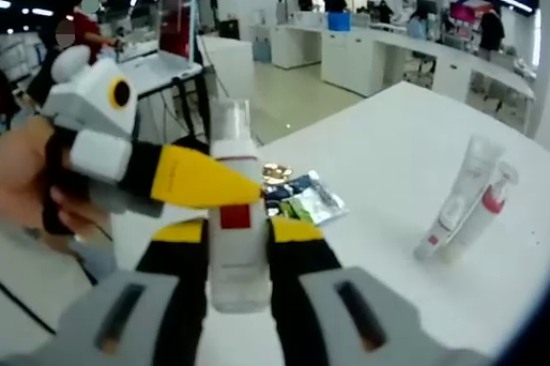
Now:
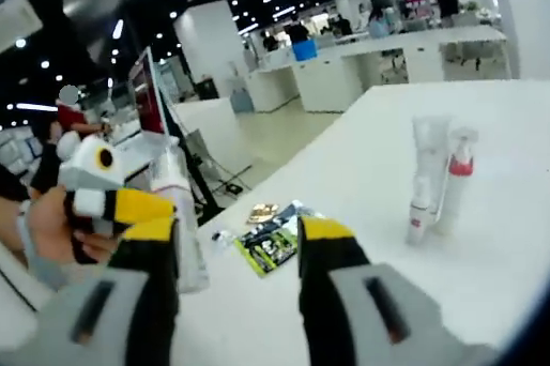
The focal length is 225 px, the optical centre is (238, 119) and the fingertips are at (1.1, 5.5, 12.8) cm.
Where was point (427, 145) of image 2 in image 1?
[475, 166]
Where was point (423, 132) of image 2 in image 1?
[475, 151]
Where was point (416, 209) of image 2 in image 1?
[442, 227]
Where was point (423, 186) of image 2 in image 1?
[457, 207]
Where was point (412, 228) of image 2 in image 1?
[426, 244]
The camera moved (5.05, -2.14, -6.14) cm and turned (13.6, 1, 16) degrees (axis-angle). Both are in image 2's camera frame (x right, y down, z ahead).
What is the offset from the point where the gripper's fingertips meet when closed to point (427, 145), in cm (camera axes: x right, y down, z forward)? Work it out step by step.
In image 1: (475, 166)
Lens distortion: too large to triangulate
Depth: about 20.1 cm
Right of the camera: about 23.1 cm
Down from the camera: about 3.1 cm
From the fingertips = (right, down, depth) - fingertips = (23.1, 3.1, 20.1) - (1.1, 5.5, 12.8) = (22.0, -2.4, 7.3) cm
Between the fingers? no
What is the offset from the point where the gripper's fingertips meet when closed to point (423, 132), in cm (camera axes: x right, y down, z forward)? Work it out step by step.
In image 1: (475, 151)
Lens distortion: too large to triangulate
Depth: about 20.5 cm
Right of the camera: about 22.5 cm
Down from the camera: about 1.6 cm
From the fingertips = (right, down, depth) - fingertips = (22.5, 1.6, 20.5) - (1.1, 5.5, 12.8) = (21.4, -3.9, 7.7) cm
Between the fingers? no
